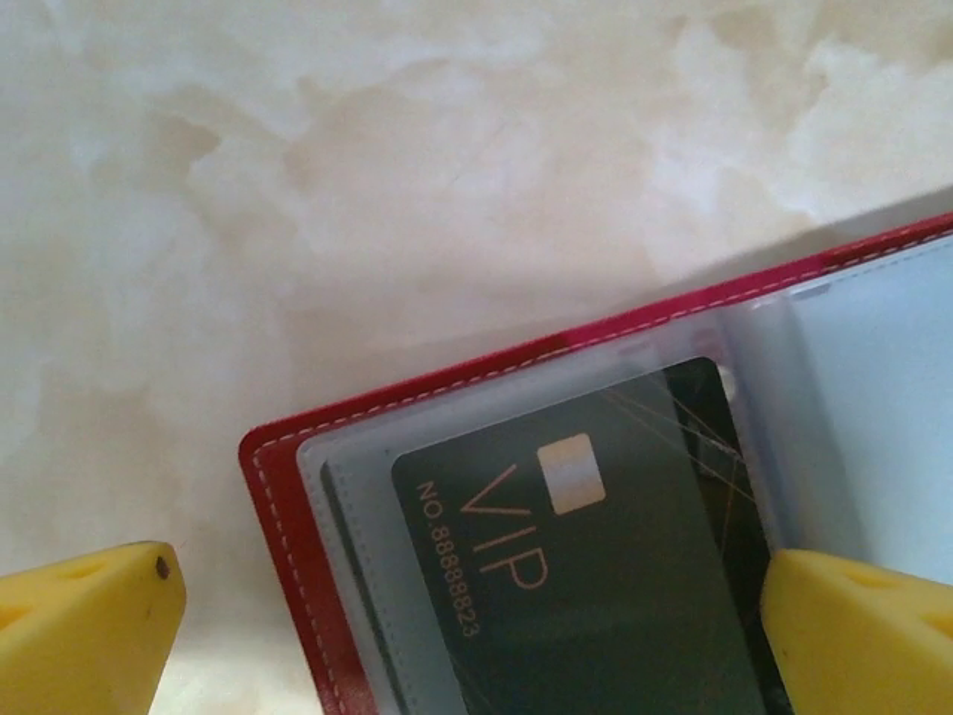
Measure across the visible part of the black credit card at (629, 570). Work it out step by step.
True span ~ 5.2 cm
Edge pixels: (443, 630), (761, 529)
Apparent span = sqrt((761 - 443)**2 + (630 - 529)**2) = 334 px
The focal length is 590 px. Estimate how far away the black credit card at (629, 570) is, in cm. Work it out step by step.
Depth = focal length * true span / apparent span = 590 * 5.2 / 334 = 9.2 cm
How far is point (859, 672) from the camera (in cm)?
7.2
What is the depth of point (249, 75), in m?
0.100
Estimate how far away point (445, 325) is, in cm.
10.1
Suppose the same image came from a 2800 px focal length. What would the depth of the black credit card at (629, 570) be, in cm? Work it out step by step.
Depth = focal length * true span / apparent span = 2800 * 5.2 / 334 = 43.6 cm
